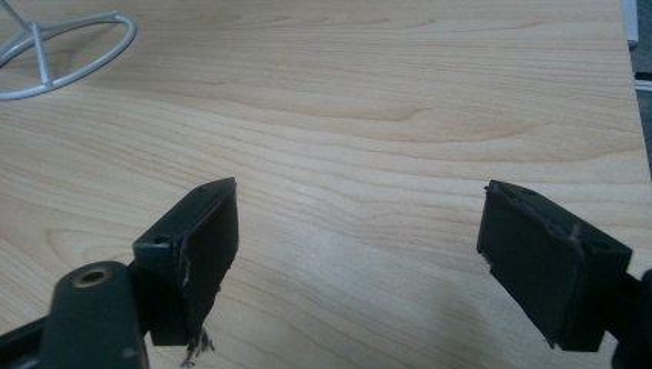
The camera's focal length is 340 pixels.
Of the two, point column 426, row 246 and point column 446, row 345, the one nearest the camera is point column 446, row 345.
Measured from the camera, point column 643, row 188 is 12.6 centimetres away.
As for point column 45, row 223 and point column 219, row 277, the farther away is point column 45, row 223.
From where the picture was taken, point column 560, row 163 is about 14.0 centimetres away.
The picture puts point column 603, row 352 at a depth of 8.1 centimetres.
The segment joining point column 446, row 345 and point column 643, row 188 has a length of 9.9 centimetres.
